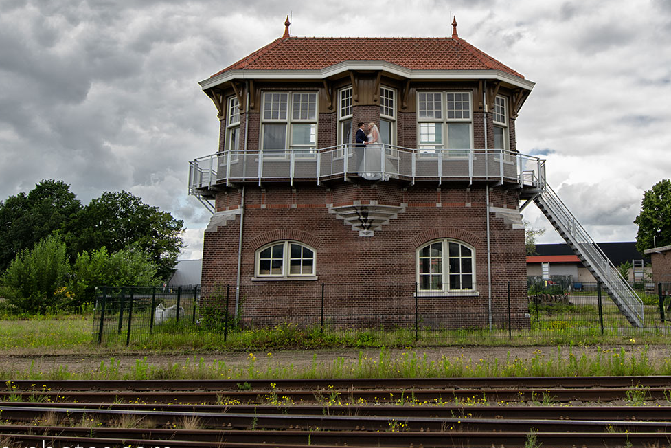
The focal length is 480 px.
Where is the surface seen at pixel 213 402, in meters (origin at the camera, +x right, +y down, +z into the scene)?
(-2.15, 3.16, 8.61)

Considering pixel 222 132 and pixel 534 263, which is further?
pixel 534 263

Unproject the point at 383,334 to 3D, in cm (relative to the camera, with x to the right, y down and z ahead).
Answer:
(155, 354, 1536)

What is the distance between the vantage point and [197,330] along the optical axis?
16268 millimetres

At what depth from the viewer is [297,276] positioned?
17.5 metres

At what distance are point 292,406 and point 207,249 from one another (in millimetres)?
11317

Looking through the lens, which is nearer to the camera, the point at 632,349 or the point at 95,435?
the point at 95,435

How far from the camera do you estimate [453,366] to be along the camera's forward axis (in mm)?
10292

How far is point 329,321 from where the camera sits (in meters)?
16.6

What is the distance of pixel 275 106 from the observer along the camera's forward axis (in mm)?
18696

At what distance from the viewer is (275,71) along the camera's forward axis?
18.3 meters

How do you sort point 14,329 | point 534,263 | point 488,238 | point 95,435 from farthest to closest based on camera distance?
1. point 534,263
2. point 14,329
3. point 488,238
4. point 95,435

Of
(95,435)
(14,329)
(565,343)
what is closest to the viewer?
(95,435)

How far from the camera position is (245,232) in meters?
17.9

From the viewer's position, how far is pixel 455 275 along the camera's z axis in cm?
1733

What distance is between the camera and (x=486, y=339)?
1455 centimetres

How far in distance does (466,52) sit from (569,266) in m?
58.2

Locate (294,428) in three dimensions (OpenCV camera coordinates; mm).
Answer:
(-575, 2924, 6884)

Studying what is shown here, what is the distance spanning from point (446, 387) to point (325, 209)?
9.61 meters

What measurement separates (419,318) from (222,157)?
9.39 meters

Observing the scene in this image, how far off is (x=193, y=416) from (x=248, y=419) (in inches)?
32.3

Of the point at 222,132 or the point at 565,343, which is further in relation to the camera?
the point at 222,132

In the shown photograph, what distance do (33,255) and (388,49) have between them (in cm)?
2453
